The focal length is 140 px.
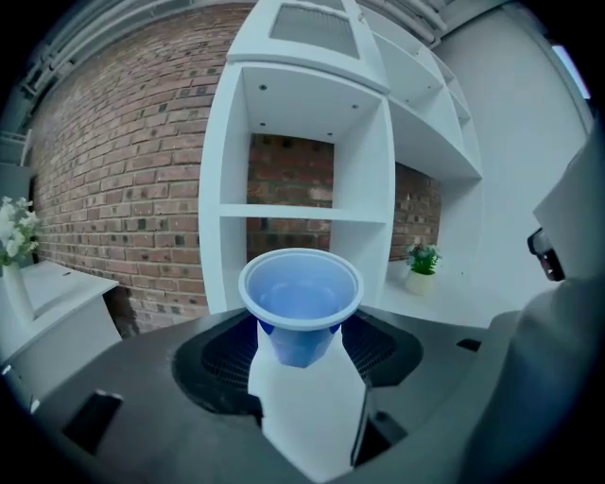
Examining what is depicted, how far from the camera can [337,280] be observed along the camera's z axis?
92mm

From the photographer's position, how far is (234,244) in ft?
0.834

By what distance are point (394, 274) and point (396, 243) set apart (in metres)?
0.175

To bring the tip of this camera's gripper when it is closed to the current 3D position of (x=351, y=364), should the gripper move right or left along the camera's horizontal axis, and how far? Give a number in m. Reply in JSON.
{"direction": "right", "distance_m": 0.079}

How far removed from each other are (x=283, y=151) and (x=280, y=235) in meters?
0.301

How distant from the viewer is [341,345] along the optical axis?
0.241 meters

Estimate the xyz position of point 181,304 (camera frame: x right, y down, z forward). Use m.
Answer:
(-0.485, 0.266, 0.445)

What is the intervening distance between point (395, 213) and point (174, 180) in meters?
0.938

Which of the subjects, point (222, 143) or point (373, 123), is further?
point (373, 123)

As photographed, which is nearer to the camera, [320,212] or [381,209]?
[320,212]

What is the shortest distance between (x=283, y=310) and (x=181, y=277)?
0.558m

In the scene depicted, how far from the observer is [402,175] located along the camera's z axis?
597 mm

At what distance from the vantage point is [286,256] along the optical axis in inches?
3.80

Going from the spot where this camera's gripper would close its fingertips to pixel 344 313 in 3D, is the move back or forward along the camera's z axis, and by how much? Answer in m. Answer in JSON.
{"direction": "back", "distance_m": 0.051}

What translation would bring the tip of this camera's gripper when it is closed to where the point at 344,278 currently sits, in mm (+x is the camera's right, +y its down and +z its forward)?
(19, -28, -23)

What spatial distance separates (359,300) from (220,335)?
68mm

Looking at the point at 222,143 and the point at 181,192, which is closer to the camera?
the point at 222,143

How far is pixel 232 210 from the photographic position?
167 mm

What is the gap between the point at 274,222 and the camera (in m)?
0.495

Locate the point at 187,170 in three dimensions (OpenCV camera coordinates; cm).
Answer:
(-39.2, -23.7, 38.3)

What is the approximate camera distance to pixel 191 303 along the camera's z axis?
455 mm

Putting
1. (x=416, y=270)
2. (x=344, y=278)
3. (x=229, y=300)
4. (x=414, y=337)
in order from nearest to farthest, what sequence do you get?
(x=414, y=337) → (x=344, y=278) → (x=229, y=300) → (x=416, y=270)

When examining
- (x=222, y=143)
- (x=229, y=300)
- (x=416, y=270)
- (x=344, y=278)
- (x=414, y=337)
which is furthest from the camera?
(x=416, y=270)

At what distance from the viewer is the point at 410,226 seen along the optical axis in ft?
2.185

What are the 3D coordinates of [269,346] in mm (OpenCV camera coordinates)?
(-61, 204, 230)

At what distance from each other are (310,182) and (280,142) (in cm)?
18.3

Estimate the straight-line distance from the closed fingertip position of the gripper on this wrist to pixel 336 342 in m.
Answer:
0.220
